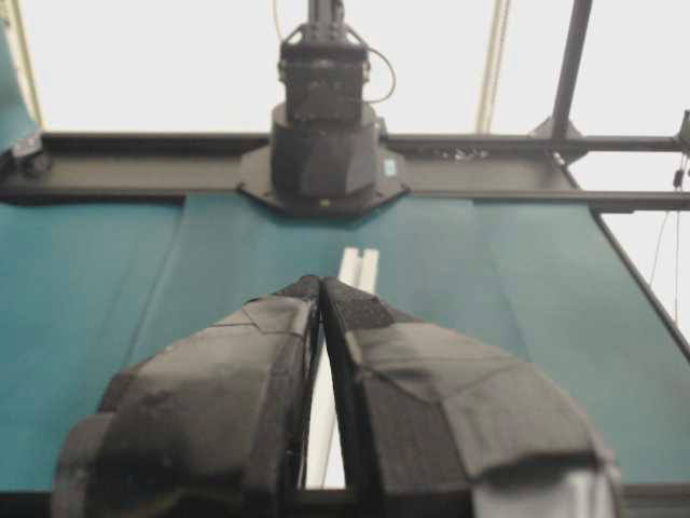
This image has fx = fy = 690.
depth to the spot at pixel (x=137, y=323)	54.6 cm.
the rail at (x=356, y=269) depth from viewpoint	61.1 cm.
closest between the spot at pixel (x=681, y=209) and the spot at pixel (x=527, y=321)	The spot at pixel (x=527, y=321).
the spot at pixel (x=643, y=208) distance to camera	73.2 cm.
est. distance the spot at pixel (x=527, y=321) to the rail at (x=356, y=269)	15.4 cm.
which farther the spot at pixel (x=639, y=463) or the spot at pixel (x=368, y=142)	The spot at pixel (x=368, y=142).
